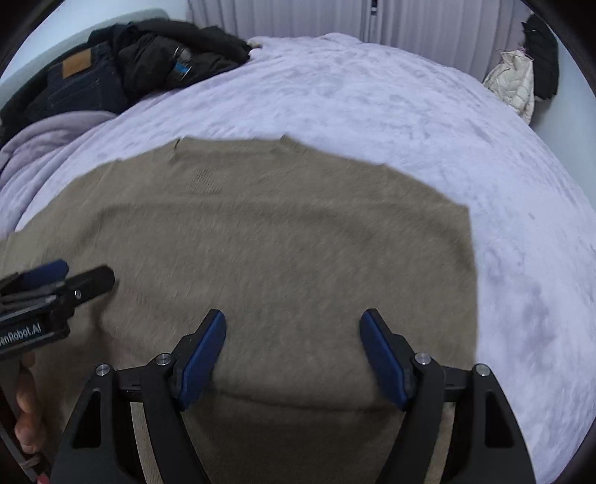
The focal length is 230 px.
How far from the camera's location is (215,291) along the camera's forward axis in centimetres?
13.3

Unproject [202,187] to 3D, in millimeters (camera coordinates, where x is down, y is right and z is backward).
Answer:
(-59, -78, -183)

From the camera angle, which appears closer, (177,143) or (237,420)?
(237,420)

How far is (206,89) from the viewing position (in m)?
0.364

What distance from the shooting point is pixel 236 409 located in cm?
9.4

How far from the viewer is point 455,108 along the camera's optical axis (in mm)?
295

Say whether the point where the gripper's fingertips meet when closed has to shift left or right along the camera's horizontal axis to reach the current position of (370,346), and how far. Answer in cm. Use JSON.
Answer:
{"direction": "right", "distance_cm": 3.6}

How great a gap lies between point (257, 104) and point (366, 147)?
174 mm

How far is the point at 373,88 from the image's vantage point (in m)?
0.324

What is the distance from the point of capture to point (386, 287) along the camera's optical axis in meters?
0.128

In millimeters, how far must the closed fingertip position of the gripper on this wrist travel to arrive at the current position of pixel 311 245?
47

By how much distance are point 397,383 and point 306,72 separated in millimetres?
504

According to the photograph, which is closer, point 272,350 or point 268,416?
point 268,416

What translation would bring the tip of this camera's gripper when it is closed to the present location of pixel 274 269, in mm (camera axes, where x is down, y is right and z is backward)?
(-27, -12, -10)

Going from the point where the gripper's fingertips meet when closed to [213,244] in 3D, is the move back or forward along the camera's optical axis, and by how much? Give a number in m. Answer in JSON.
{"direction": "forward", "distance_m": 0.022}

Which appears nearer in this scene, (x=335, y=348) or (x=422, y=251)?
(x=335, y=348)

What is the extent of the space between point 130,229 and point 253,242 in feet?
0.382

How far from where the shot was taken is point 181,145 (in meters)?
0.220

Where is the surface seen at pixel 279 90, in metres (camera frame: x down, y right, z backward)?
(-0.262, -0.021, -0.298)

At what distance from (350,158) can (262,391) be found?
20.8 centimetres

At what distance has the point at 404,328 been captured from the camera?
11.3 centimetres

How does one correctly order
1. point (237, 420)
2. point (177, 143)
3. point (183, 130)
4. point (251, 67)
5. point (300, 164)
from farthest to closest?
point (251, 67) > point (183, 130) > point (177, 143) > point (300, 164) > point (237, 420)

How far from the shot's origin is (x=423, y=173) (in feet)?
0.635

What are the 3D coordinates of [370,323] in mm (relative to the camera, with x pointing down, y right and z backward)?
(33, 37, -101)

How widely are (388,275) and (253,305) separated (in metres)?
0.083

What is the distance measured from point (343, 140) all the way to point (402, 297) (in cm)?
17.9

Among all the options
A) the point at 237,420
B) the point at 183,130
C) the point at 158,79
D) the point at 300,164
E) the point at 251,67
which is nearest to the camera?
the point at 237,420
